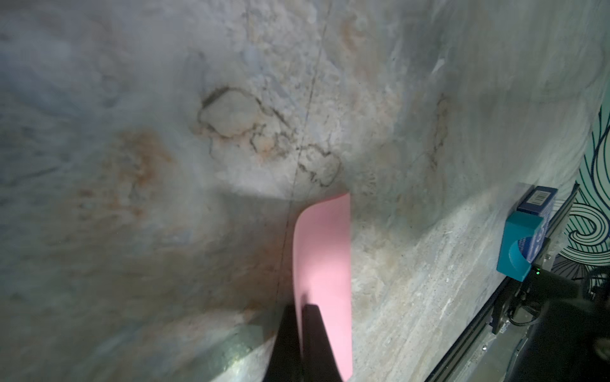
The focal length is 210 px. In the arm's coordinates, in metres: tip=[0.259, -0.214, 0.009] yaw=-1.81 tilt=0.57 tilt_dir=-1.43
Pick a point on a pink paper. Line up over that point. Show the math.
Pink paper: at (322, 244)
Spot straight below the gripper: (296, 308)
Gap right in the image ≈ 0.014 m
Gap up in the image ≈ 0.028 m
Image right, in the arm's axes = (cos(yaw), sin(yaw)) = (cos(-1.81), sin(-1.81)) = (-0.237, -0.972)
Image up, in the arm's axes = (-sin(yaw), cos(yaw)) = (0.972, -0.237)
Move = gap right * image right + gap up * image up = 0.014 * (-0.237, -0.972) + 0.028 * (0.972, -0.237) = (0.024, -0.020) m
New position = tip + move = (0.259, -0.214) + (0.024, -0.020) = (0.283, -0.234) m
Length of the move = sqrt(0.024^2 + (-0.020)^2) = 0.031 m
Lined up before moving (within 0.02 m)? 0.031 >= 0.02, so no
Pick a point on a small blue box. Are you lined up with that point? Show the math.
Small blue box: at (537, 204)
Spot straight below the gripper: (296, 308)
Gap right in the image ≈ 0.321 m
Gap up in the image ≈ -0.004 m
Image right, in the arm's axes = (cos(yaw), sin(yaw)) = (cos(-1.81), sin(-1.81)) = (-0.237, -0.972)
Image up, in the arm's axes = (-sin(yaw), cos(yaw)) = (0.972, -0.237)
Move = gap right * image right + gap up * image up = 0.321 * (-0.237, -0.972) + (-0.004) * (0.972, -0.237) = (-0.080, -0.311) m
New position = tip + move = (0.259, -0.214) + (-0.080, -0.311) = (0.179, -0.525) m
Length of the move = sqrt((-0.080)^2 + (-0.311)^2) = 0.321 m
Lined up (within 0.02 m)? 0.321 >= 0.02, so no
